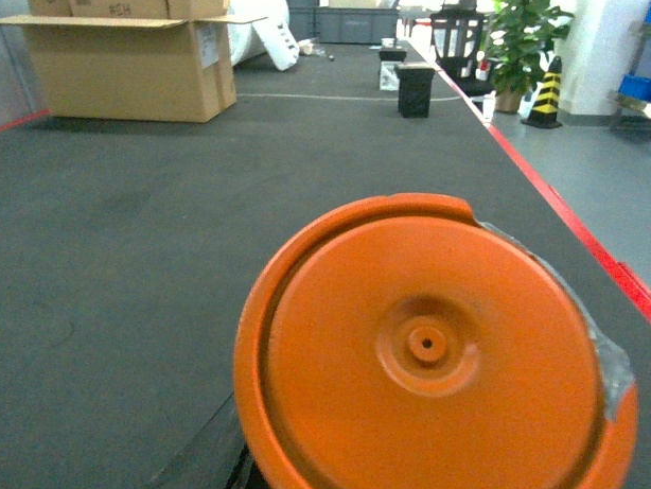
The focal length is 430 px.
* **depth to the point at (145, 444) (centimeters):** 35.2
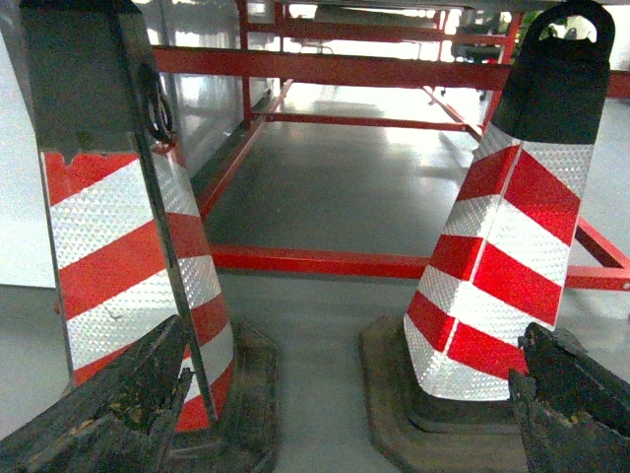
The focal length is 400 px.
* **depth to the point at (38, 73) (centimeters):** 36.5
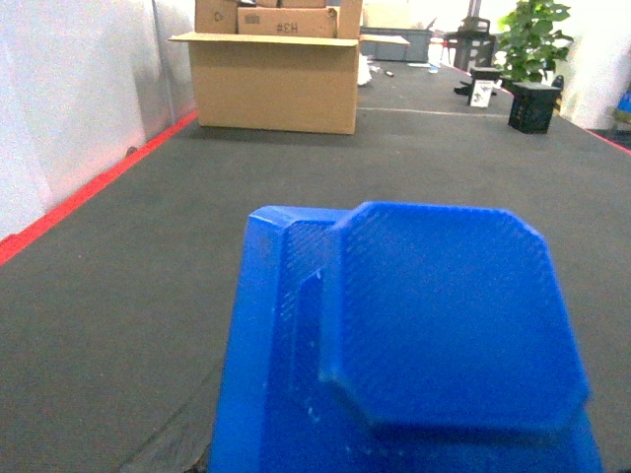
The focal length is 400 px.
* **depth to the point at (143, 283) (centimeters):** 52.9
